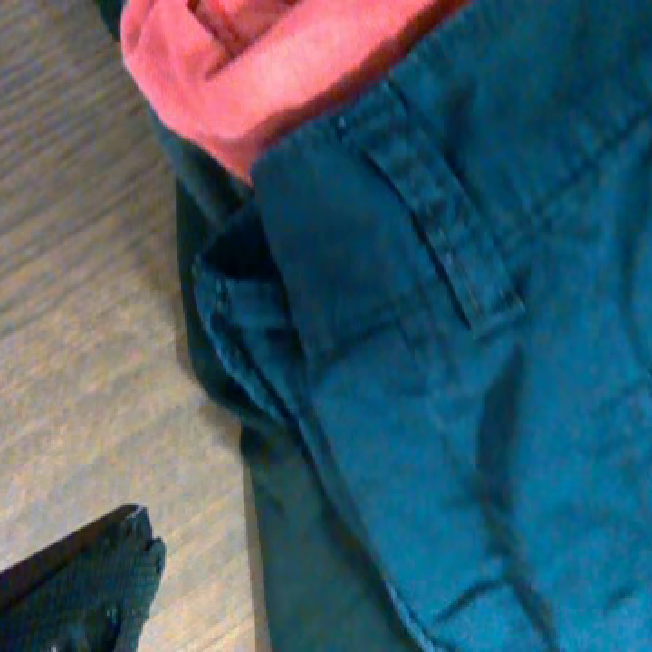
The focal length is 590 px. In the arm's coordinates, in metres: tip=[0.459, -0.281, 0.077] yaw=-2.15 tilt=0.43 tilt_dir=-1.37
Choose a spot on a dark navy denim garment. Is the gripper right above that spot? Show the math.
Dark navy denim garment: pixel (598, 278)
Going straight down, the gripper lands at: (353, 454)
Offset right in the picture ≈ 0.053 m
Offset up in the picture ≈ 0.041 m
Picture right, in the arm's axes = (cos(yaw), sin(yaw)) = (cos(-2.15), sin(-2.15)) = (-0.547, -0.837)
Picture up, in the arm's axes = (-sin(yaw), cos(yaw)) = (0.837, -0.547)
Move = offset right × picture right + offset up × picture up = 0.053 × (-0.547, -0.837) + 0.041 × (0.837, -0.547) = (0.005, -0.067) m
Target = tip + move = (0.459, -0.281) + (0.005, -0.067) = (0.464, -0.348) m
Length of the move = √(0.005² + (-0.067)²) = 0.067 m
Lined up (within 0.02 m)? 0.067 ≥ 0.02, so no
